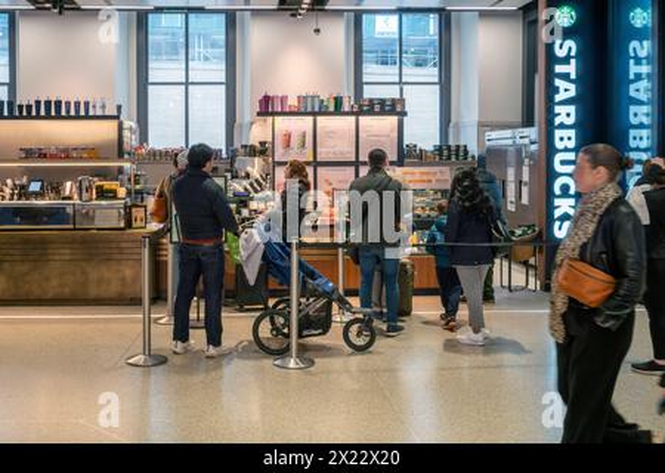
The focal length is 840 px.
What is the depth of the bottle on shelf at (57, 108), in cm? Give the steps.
Edge pixels: (57, 97), (58, 117)
Physical size: about 22.0 cm
Size in the image = sqrt((58 - 57)^2 + (117 - 97)^2) = 20 px
Depth = focal length * physical size / size in the image = 840 * 22.0 / 20 = 924.0 cm
